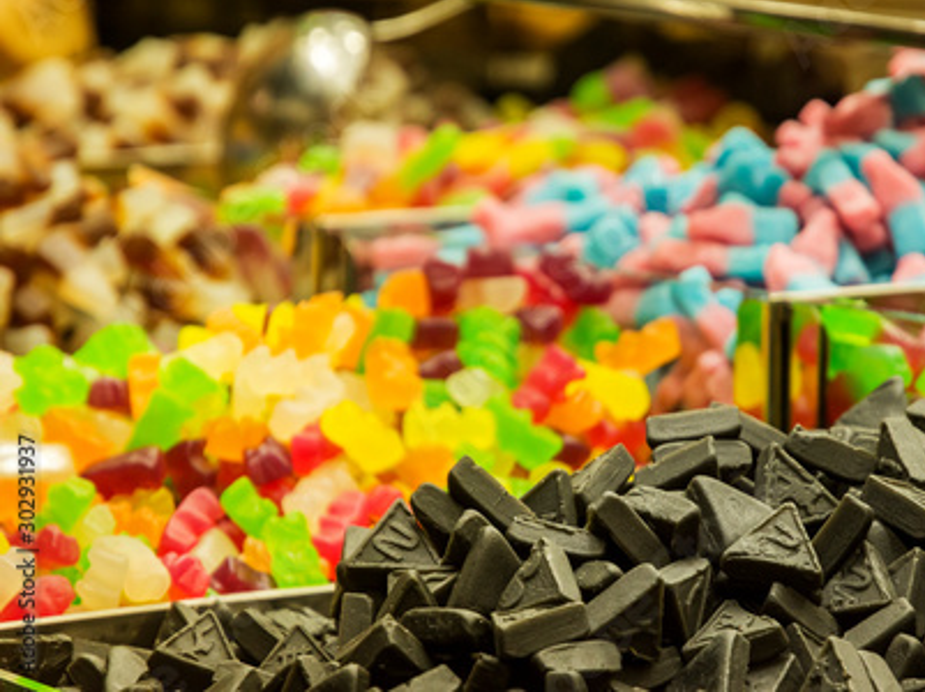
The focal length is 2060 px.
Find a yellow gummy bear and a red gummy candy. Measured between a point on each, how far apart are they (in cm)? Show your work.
Yellow gummy bear: pixel (363, 437), depth ≈ 49.3 cm
Red gummy candy: pixel (128, 471), depth ≈ 47.5 cm
Offset across the image ≈ 5.3 cm
Depth offset = 49.3 − 47.5 = 1.8 cm
Total distance = √(offset across the image² + depth offset²) = √(5.3² + 1.8²) = 5.6 cm
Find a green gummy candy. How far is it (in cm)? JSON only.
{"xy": [114, 349], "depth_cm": 51.9}
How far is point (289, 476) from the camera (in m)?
0.491
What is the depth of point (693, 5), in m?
0.586
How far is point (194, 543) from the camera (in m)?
0.467
